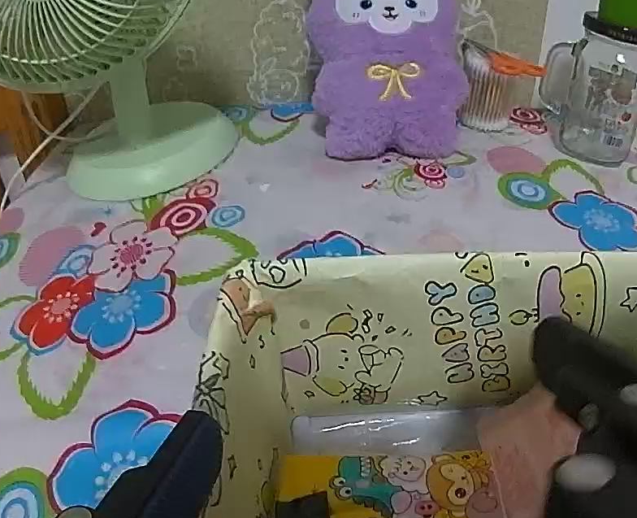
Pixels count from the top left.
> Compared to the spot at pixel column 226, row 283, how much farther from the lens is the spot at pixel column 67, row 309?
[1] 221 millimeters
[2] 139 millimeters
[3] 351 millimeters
[2] 139 millimeters
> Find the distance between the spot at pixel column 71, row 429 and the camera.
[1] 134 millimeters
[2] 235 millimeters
[2] 235 millimeters
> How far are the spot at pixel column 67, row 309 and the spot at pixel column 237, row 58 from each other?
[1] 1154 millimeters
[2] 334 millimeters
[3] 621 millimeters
[2] 334 millimeters
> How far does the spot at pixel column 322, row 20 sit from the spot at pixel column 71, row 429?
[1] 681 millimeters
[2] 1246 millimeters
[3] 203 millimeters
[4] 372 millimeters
[4] 372 millimeters
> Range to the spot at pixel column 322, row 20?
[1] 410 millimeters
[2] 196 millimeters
[1] 410 millimeters
